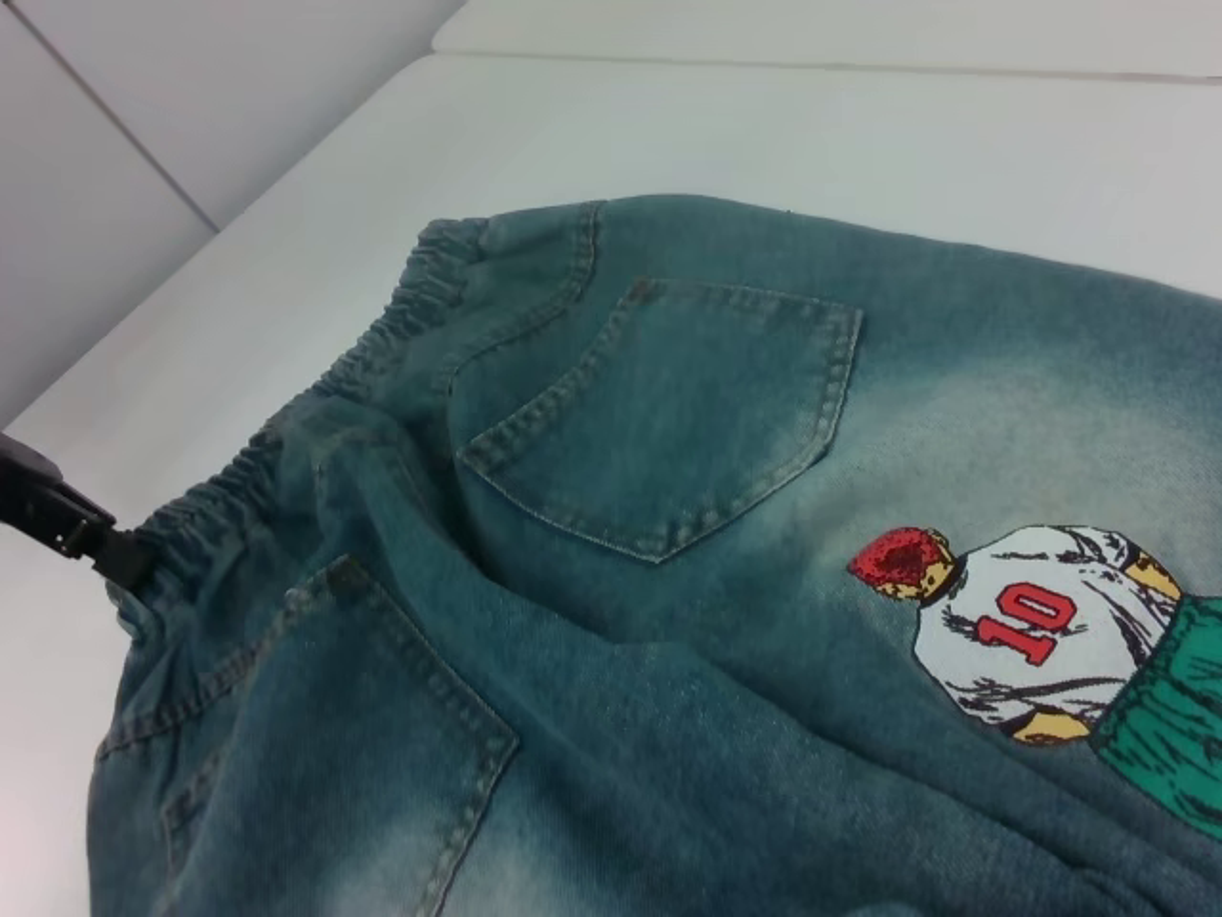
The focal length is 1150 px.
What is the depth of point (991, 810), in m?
0.261
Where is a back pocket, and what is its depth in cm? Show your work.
Position in the image: (701, 400)
Opposite edges: (563, 528), (803, 298)
Span in the image = √((803 - 563)² + (528 - 298)²) = 332 px
True span ≈ 12.1 cm
Depth = focal length · true span / span in the image = 1150 · 12.1 / 332 = 41.9 cm
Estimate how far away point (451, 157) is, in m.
0.690
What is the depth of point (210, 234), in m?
0.811
